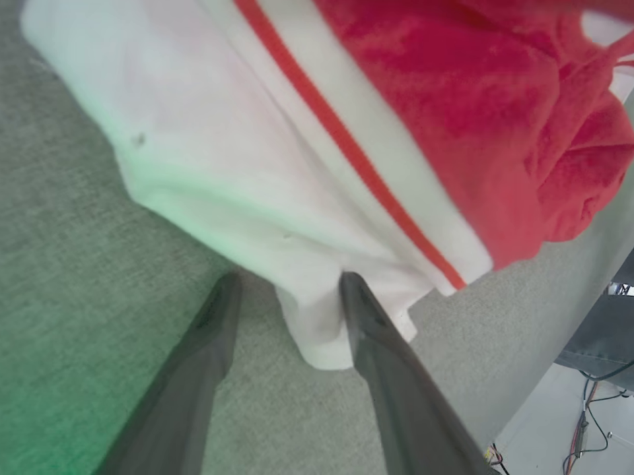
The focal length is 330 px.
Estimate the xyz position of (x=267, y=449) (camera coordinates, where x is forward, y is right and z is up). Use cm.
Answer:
(10.8, -1.7, -7.0)

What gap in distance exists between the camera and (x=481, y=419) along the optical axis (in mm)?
188

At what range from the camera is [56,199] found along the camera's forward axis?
0.066 metres

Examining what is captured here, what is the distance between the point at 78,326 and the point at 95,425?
2.7 centimetres

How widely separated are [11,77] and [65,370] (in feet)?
0.215

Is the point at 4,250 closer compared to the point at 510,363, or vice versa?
the point at 4,250

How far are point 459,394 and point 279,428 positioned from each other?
0.103m

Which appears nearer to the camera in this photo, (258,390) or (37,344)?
(37,344)

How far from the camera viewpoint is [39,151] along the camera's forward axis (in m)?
0.063

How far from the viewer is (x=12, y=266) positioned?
0.064m

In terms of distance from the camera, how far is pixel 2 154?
0.060m

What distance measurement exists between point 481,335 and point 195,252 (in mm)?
146

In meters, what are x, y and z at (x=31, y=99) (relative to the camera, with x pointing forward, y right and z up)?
(0.061, -0.059, 0.029)

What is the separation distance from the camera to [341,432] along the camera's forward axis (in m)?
0.125

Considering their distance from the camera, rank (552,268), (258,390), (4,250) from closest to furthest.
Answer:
(4,250) → (258,390) → (552,268)

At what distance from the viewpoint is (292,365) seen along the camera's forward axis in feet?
0.357

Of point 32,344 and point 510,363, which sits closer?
point 32,344

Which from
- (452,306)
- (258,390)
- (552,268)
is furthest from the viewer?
(552,268)

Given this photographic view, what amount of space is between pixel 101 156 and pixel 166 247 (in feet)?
0.086

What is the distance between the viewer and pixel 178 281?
84 mm

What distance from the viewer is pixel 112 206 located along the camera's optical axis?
0.073 metres

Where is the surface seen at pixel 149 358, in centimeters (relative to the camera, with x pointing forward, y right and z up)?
(8.1, -4.3, -3.1)

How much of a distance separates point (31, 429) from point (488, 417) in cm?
21.4
